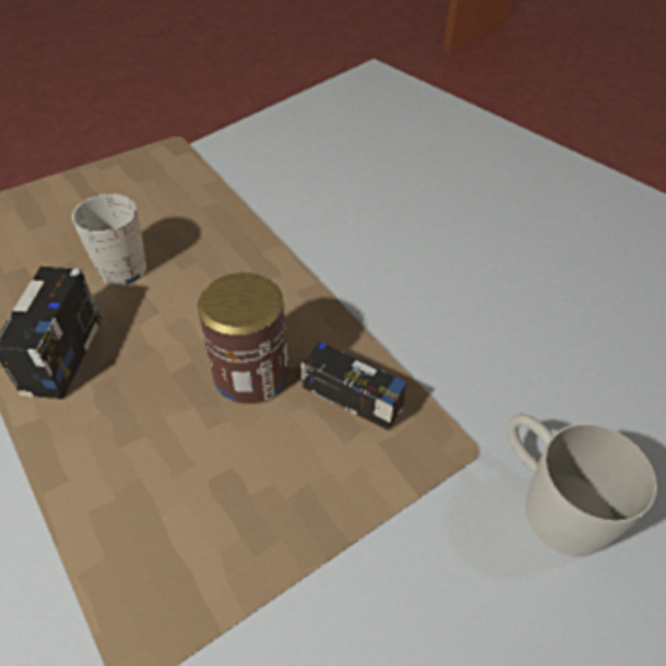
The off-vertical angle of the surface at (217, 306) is 90 degrees.
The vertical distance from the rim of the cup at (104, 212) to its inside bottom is 8 cm.
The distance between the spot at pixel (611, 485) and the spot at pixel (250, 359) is 33 cm.
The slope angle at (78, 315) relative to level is 90 degrees.
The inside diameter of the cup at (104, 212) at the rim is 6 cm.
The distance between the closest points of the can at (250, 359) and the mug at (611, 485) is 21 cm.
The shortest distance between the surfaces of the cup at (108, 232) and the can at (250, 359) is 15 cm.
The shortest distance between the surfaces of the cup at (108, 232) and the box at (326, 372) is 24 cm.
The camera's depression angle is 49 degrees.
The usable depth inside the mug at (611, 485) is 7 cm.
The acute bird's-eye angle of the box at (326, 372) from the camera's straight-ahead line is 60 degrees.
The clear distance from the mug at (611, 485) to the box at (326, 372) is 9 cm.
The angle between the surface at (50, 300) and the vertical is 89 degrees.
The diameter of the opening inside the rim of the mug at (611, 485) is 8 cm.
